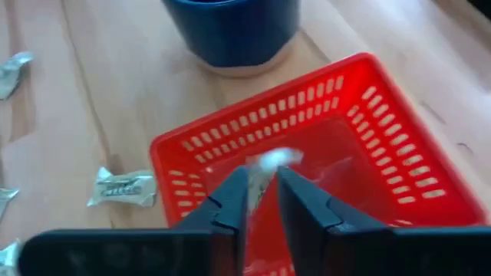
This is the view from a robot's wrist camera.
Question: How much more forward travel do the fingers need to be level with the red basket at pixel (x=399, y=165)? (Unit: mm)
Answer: 47

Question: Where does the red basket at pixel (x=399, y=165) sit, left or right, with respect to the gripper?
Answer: right

